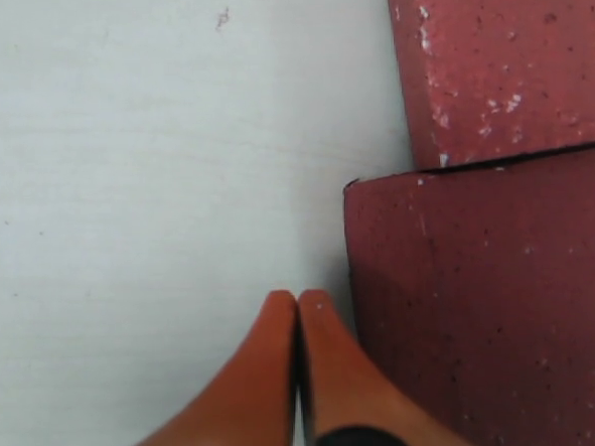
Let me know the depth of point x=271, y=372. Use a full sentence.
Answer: The camera's distance to point x=271, y=372 comes out to 8.2 centimeters.
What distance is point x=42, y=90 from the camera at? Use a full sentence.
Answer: In camera coordinates, point x=42, y=90 has a depth of 14.0 centimeters.
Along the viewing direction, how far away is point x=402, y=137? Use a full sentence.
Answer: Point x=402, y=137 lies at roughly 18.3 centimeters from the camera.
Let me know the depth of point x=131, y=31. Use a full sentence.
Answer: The range from the camera to point x=131, y=31 is 14.8 centimeters.
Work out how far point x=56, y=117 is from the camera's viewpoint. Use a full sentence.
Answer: The estimated depth of point x=56, y=117 from the camera is 14.1 centimeters.
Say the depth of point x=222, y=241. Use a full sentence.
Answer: The z-distance from the camera to point x=222, y=241 is 16.0 centimeters.
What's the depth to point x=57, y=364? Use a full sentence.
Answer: The estimated depth of point x=57, y=364 from the camera is 14.4 centimeters.
